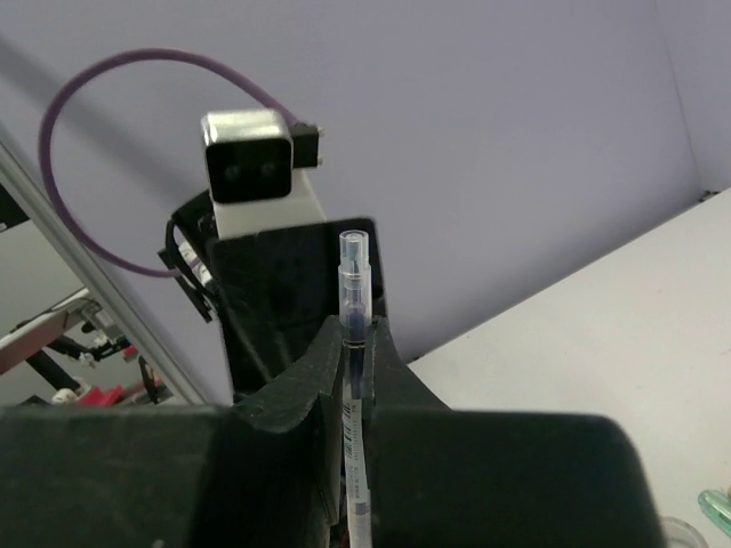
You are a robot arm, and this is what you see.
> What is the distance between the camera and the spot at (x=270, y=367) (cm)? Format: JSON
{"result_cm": 20.3}
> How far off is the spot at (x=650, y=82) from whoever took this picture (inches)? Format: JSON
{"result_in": 30.7}
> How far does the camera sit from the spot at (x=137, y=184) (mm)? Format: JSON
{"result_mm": 677}
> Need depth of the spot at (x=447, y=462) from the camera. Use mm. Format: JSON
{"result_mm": 31}
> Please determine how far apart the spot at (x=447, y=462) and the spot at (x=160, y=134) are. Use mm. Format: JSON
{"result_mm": 744}
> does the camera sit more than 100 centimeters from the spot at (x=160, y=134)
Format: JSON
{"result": false}
